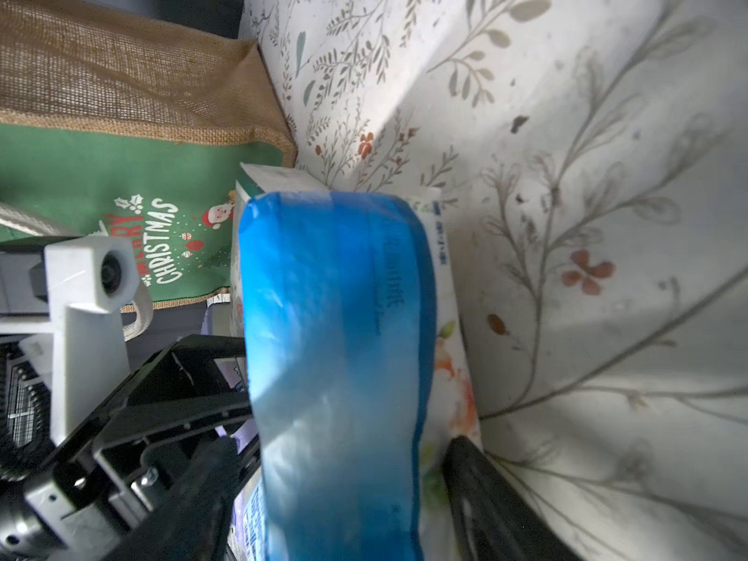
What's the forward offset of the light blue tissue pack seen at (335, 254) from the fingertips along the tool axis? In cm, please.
The light blue tissue pack seen at (335, 254) is 1.0 centimetres ahead.
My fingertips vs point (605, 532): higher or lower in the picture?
In the picture, the fingertips appear higher than point (605, 532).
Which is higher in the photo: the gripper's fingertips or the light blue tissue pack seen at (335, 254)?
In the photo, the light blue tissue pack seen at (335, 254) appears higher than the gripper's fingertips.
